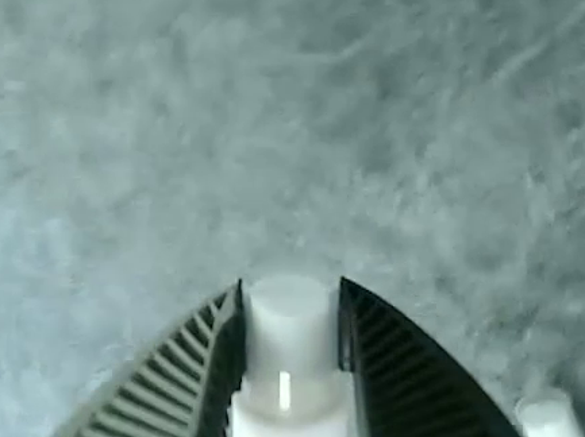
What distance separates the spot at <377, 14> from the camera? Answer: I'd estimate 18 centimetres.
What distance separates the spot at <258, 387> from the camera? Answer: I'd estimate 12 centimetres.
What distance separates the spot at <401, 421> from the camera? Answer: I'd estimate 9 centimetres.
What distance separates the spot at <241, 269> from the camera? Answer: I'd estimate 21 centimetres.
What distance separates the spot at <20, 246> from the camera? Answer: I'd estimate 21 centimetres.
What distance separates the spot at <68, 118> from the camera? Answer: I'd estimate 20 centimetres.
